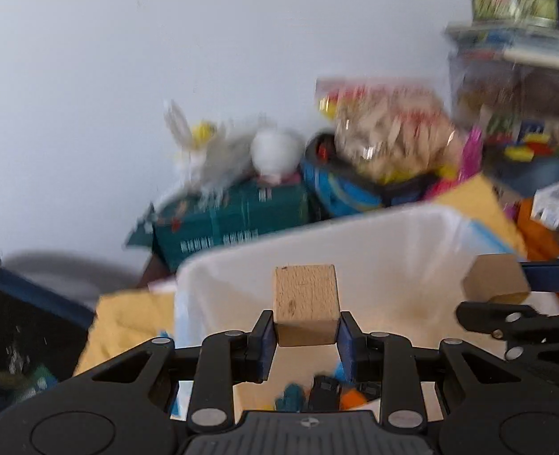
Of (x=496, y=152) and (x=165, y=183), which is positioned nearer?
(x=496, y=152)

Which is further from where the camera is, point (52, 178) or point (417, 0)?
point (52, 178)

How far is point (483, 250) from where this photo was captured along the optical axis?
0.252 meters

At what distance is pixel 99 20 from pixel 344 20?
0.483 metres

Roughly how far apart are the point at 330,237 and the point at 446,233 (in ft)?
0.395

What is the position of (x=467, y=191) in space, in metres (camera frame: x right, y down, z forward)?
(0.265, -0.055, 0.417)

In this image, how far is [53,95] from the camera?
1.814 ft

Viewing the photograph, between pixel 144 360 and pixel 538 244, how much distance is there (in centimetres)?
49.8

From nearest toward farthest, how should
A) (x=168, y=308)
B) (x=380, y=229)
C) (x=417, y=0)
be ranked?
(x=380, y=229) → (x=168, y=308) → (x=417, y=0)

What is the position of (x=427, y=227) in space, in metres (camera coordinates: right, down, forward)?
(0.147, -0.001, 0.308)

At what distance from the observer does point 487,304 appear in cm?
13.8

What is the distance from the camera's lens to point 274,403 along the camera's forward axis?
296mm

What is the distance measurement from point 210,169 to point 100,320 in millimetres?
288

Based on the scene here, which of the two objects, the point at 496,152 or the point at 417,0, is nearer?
the point at 496,152

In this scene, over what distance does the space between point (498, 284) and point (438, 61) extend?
2.003ft

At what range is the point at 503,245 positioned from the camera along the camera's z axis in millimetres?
233

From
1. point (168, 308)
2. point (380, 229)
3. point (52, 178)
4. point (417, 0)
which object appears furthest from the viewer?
point (52, 178)

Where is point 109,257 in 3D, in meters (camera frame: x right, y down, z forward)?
(-0.433, 0.070, 0.763)

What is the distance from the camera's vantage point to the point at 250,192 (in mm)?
556

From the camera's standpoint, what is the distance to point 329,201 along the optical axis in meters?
0.540

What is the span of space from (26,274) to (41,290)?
1.172 ft

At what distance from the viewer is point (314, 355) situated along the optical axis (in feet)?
1.102

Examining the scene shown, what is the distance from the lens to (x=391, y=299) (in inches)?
13.81
